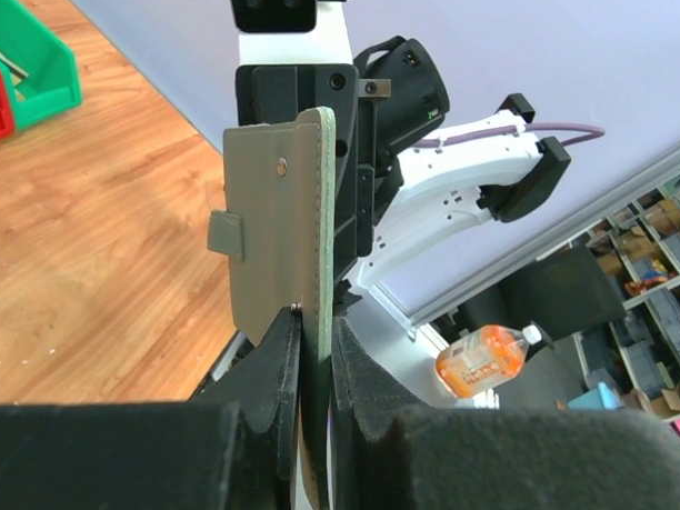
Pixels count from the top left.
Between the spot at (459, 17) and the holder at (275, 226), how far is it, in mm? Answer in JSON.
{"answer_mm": 711}

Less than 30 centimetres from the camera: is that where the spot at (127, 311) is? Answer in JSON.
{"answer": false}

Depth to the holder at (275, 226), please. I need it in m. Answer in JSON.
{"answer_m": 0.146}

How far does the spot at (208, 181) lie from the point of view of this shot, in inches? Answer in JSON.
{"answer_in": 30.5}

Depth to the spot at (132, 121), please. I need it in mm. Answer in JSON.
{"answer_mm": 719}

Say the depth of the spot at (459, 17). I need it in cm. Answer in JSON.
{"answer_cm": 73.1}

